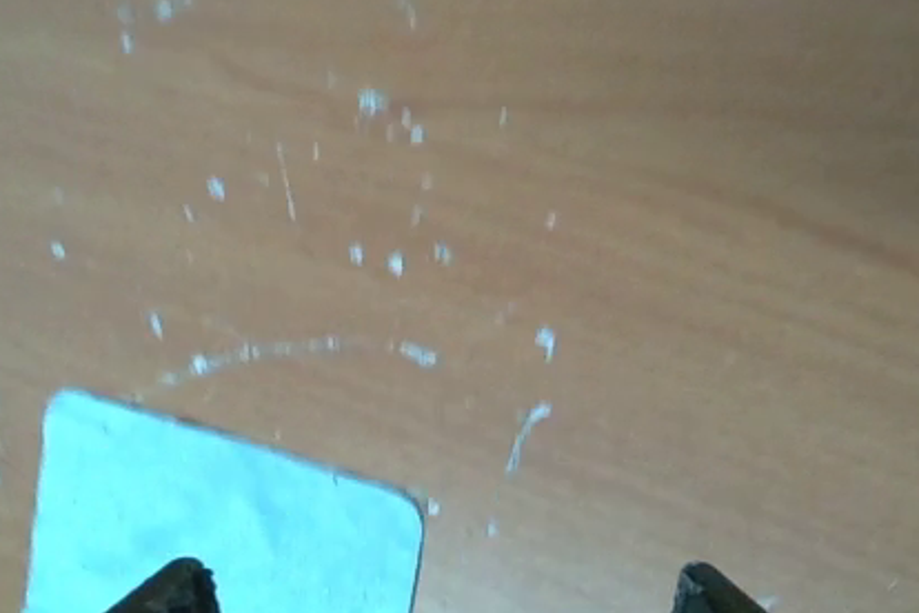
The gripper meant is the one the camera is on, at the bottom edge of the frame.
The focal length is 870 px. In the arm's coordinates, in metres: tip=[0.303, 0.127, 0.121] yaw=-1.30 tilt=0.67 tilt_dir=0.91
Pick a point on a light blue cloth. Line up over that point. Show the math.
Light blue cloth: at (311, 547)
Going straight down, the gripper lands at: (658, 455)
Gap right in the picture ≈ -0.095 m
Gap up in the picture ≈ -0.031 m
Picture right, in the arm's axes = (cos(yaw), sin(yaw)) = (cos(-1.30), sin(-1.30)) = (0.267, -0.964)
Picture up, in the arm's axes = (-sin(yaw), cos(yaw)) = (0.964, 0.267)
Move = gap right * picture right + gap up * picture up = -0.095 * (0.267, -0.964) + (-0.031) * (0.964, 0.267) = (-0.055, 0.083) m
Target = tip + move = (0.303, 0.127) + (-0.055, 0.083) = (0.248, 0.210) m
Length of the move = sqrt((-0.055)^2 + 0.083^2) = 0.100 m
Lined up to begin with (within 0.02 m)? 0.100 >= 0.02, so no
